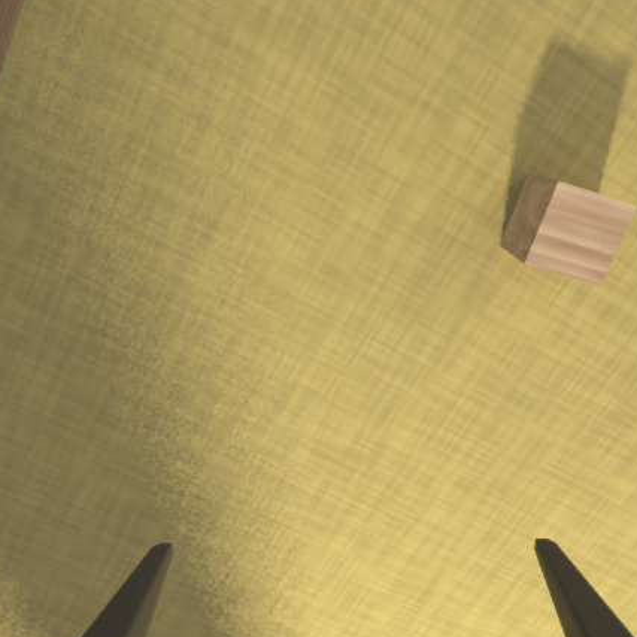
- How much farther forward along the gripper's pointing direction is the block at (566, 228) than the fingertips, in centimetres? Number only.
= 13.4
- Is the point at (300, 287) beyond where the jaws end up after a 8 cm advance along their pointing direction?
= yes
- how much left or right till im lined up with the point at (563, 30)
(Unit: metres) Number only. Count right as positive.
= 0.092
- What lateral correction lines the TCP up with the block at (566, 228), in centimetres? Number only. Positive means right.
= 9.0
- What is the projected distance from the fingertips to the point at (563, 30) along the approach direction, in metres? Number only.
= 0.174
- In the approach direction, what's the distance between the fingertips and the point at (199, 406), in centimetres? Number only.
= 16.0
